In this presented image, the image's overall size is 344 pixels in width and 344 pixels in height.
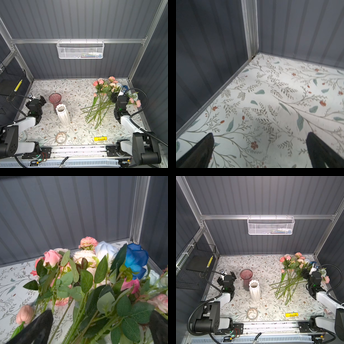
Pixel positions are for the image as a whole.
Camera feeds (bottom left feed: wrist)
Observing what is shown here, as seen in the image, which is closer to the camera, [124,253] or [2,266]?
[124,253]

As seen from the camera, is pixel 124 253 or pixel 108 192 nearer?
pixel 124 253

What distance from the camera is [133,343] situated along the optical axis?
0.167 meters

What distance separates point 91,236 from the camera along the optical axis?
19.44 inches

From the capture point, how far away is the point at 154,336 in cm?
8.0

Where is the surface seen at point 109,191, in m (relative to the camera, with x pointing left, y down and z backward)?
(-0.104, -0.255, -0.380)

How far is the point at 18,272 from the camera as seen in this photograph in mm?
448

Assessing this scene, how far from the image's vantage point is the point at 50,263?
0.327 m

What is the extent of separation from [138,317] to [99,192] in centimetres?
40.9

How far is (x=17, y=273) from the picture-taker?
1.463 feet

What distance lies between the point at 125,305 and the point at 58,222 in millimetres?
395

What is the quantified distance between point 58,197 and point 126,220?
307mm

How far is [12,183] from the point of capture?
361mm

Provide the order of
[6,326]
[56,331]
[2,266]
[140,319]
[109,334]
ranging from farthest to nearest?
[2,266] > [6,326] > [56,331] > [109,334] > [140,319]

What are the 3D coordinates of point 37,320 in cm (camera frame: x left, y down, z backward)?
(3.4, 4.2, -8.2)

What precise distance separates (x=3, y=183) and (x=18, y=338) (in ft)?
1.486

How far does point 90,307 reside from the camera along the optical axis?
199 millimetres
